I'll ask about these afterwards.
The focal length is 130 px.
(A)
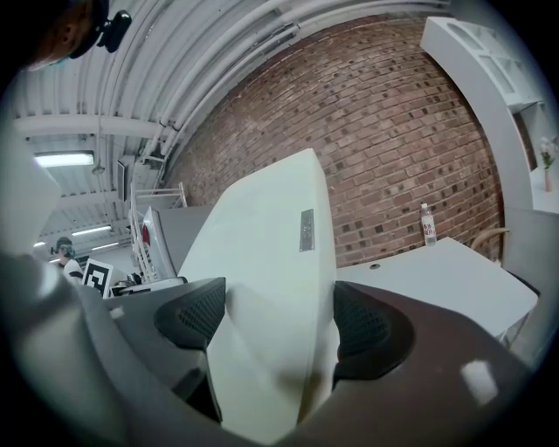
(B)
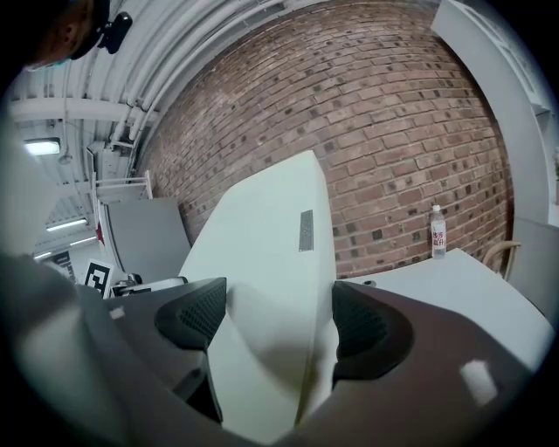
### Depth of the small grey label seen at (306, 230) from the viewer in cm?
Around 10.1 centimetres.

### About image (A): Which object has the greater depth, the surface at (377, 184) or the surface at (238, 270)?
The surface at (377, 184) lies farther out.

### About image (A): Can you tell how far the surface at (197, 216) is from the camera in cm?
It's roughly 100.8 centimetres from the lens.

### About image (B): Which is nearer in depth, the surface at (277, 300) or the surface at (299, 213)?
Closer: the surface at (277, 300)

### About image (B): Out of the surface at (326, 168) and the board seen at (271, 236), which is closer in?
The board seen at (271, 236), I think.

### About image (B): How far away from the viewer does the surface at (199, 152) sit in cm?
77.6 centimetres.

